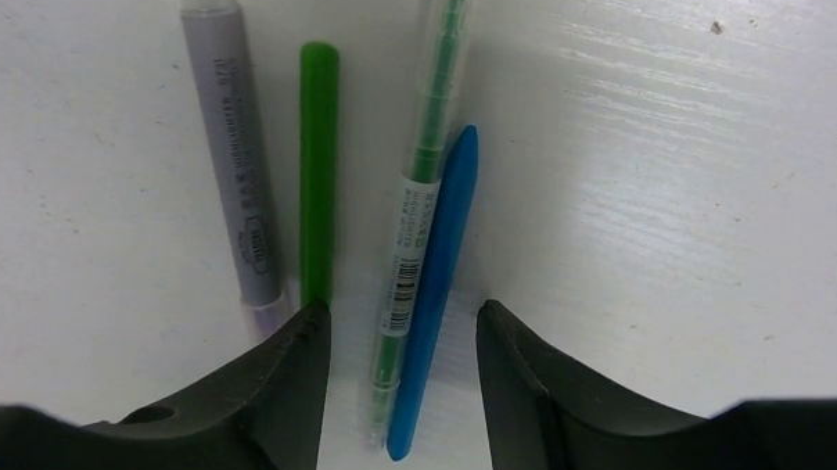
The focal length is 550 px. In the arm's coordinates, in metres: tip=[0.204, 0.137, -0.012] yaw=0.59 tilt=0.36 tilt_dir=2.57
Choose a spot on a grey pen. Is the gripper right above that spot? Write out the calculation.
Grey pen: pixel (211, 9)
Going straight down, the gripper lands at: (402, 311)
Gap right in the image ≈ -0.042 m
Gap up in the image ≈ 0.077 m
Image right, in the arm's axes = (cos(yaw), sin(yaw)) = (cos(0.59), sin(0.59)) = (0.831, 0.556)
Image up, in the arm's axes = (-sin(yaw), cos(yaw)) = (-0.556, 0.831)
Move = gap right × image right + gap up × image up = -0.042 × (0.831, 0.556) + 0.077 × (-0.556, 0.831) = (-0.078, 0.041) m
Target = tip + move = (0.204, 0.137) + (-0.078, 0.041) = (0.126, 0.178) m
Distance to move = √((-0.078)² + 0.041²) = 0.088 m
Lined up (within 0.02 m)? 0.088 ≥ 0.02, so no
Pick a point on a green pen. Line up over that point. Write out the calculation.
Green pen: pixel (318, 97)
Going straight down, the gripper lands at: (402, 311)
Gap right in the image ≈ -0.018 m
Gap up in the image ≈ 0.059 m
Image right, in the arm's axes = (cos(yaw), sin(yaw)) = (cos(0.59), sin(0.59)) = (0.831, 0.556)
Image up, in the arm's axes = (-sin(yaw), cos(yaw)) = (-0.556, 0.831)
Move = gap right × image right + gap up × image up = -0.018 × (0.831, 0.556) + 0.059 × (-0.556, 0.831) = (-0.048, 0.039) m
Target = tip + move = (0.204, 0.137) + (-0.048, 0.039) = (0.156, 0.176) m
Distance to move = √((-0.048)² + 0.039²) = 0.062 m
Lined up to begin with (within 0.02 m)? 0.062 ≥ 0.02, so no
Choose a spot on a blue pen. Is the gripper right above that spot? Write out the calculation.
Blue pen: pixel (460, 173)
Going straight down, the gripper lands at: (402, 311)
Gap right in the image ≈ 0.013 m
Gap up in the image ≈ 0.042 m
Image right, in the arm's axes = (cos(yaw), sin(yaw)) = (cos(0.59), sin(0.59)) = (0.831, 0.556)
Image up, in the arm's axes = (-sin(yaw), cos(yaw)) = (-0.556, 0.831)
Move = gap right × image right + gap up × image up = 0.013 × (0.831, 0.556) + 0.042 × (-0.556, 0.831) = (-0.013, 0.042) m
Target = tip + move = (0.204, 0.137) + (-0.013, 0.042) = (0.191, 0.179) m
Distance to move = √((-0.013)² + 0.042²) = 0.044 m
Lined up (within 0.02 m)? 0.044 ≥ 0.02, so no
